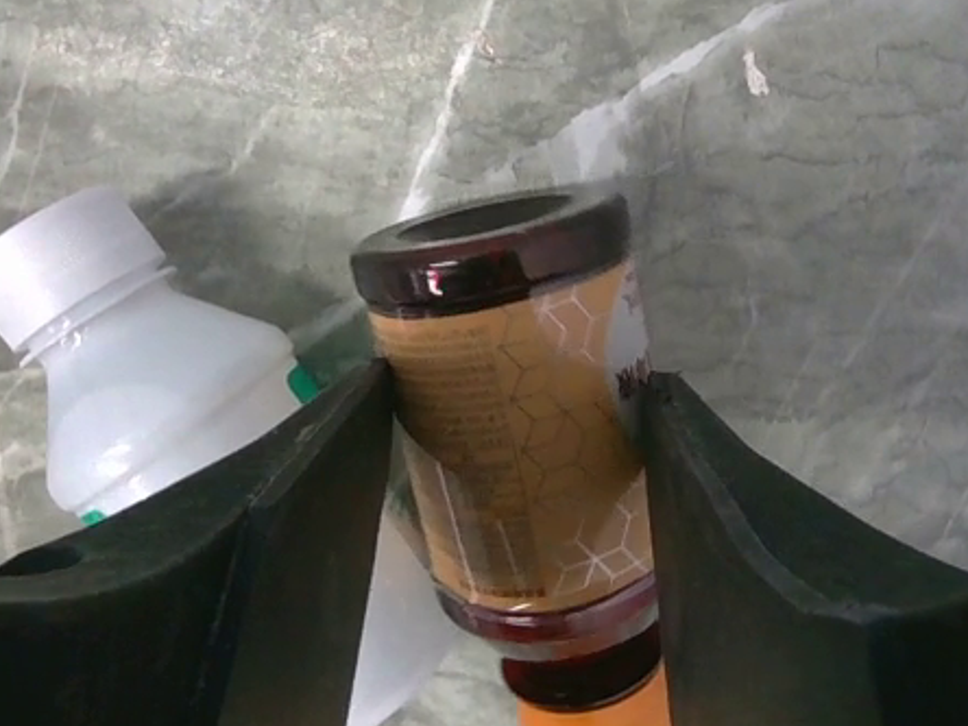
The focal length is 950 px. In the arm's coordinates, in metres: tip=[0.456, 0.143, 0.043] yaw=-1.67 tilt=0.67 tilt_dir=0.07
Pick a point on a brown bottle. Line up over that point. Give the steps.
Brown bottle: at (491, 280)
Going straight down, the gripper lands at: (515, 389)
Offset right in the picture ~ -0.001 m
Offset up in the picture ~ 0.020 m
Picture right, in the arm's axes = (cos(yaw), sin(yaw)) = (cos(-1.67), sin(-1.67)) = (-0.099, -0.995)
Picture up, in the arm's axes = (-sin(yaw), cos(yaw)) = (0.995, -0.099)
Move = offset right * picture right + offset up * picture up = -0.001 * (-0.099, -0.995) + 0.020 * (0.995, -0.099) = (0.020, -0.001) m
New position = tip + move = (0.456, 0.143) + (0.020, -0.001) = (0.476, 0.142) m
Length of the move = sqrt(0.020**2 + (-0.001)**2) = 0.02002 m
Lined up before moving (within 0.02 m)? 0.02002 >= 0.02, so no
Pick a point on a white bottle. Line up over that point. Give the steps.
White bottle: at (177, 378)
Going straight down, the gripper lands at: (515, 389)
Offset right in the picture ~ -0.052 m
Offset up in the picture ~ 0.002 m
Picture right, in the arm's axes = (cos(yaw), sin(yaw)) = (cos(-1.67), sin(-1.67)) = (-0.099, -0.995)
Picture up, in the arm's axes = (-sin(yaw), cos(yaw)) = (0.995, -0.099)
Move = offset right * picture right + offset up * picture up = -0.052 * (-0.099, -0.995) + 0.002 * (0.995, -0.099) = (0.007, 0.052) m
New position = tip + move = (0.456, 0.143) + (0.007, 0.052) = (0.463, 0.195) m
Length of the move = sqrt(0.007**2 + 0.052**2) = 0.052 m
Lined up before moving (within 0.02 m)? 0.052 >= 0.02, so no
